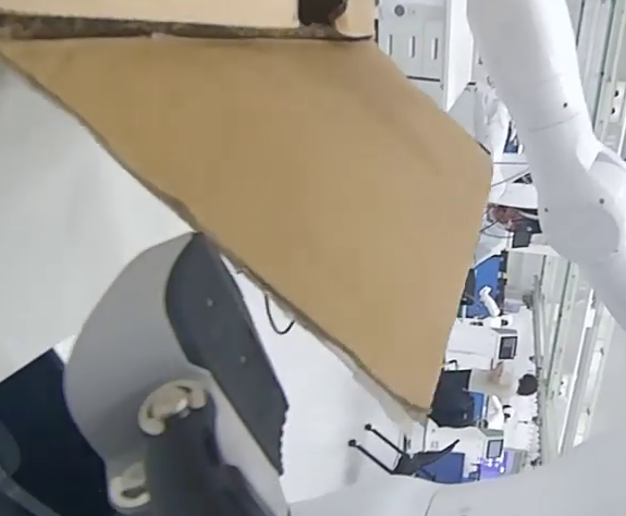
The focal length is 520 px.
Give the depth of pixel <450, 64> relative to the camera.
1.654m.
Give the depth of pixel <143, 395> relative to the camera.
0.094m.
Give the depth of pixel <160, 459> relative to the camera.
0.083m.
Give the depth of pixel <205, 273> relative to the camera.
0.113m.
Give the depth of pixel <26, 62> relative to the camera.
0.130m.
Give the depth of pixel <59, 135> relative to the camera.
0.345m.
